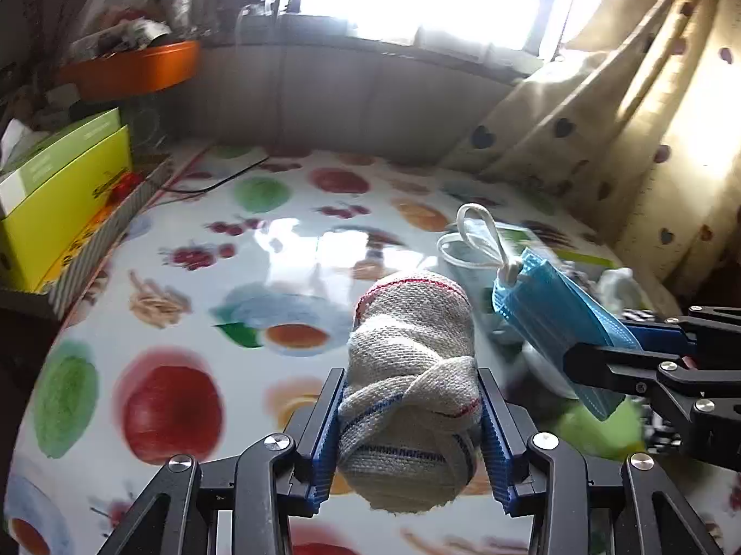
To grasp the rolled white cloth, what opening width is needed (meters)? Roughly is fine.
0.04
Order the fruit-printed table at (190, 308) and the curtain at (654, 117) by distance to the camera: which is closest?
fruit-printed table
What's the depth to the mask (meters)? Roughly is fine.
0.13
